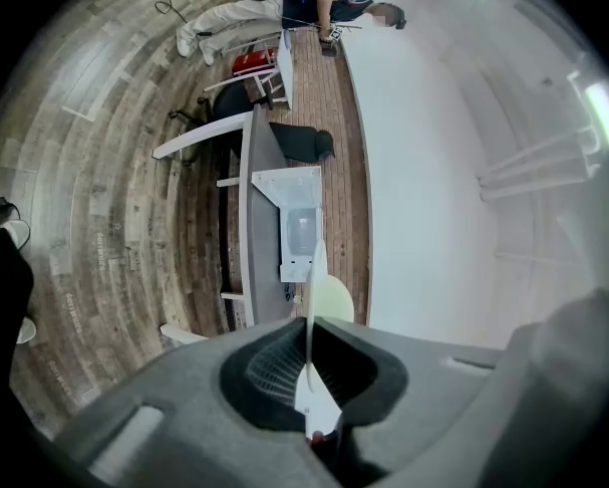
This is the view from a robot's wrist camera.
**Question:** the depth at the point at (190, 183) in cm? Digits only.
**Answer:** 104.0

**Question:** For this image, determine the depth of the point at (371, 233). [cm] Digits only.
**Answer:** 119.0

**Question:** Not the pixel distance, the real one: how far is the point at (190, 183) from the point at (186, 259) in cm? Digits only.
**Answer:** 62.0

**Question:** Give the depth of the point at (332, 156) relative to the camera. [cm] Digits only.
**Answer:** 121.9

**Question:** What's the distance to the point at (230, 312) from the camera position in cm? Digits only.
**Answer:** 143.8

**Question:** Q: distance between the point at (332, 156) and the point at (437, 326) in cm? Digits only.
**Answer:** 197.6

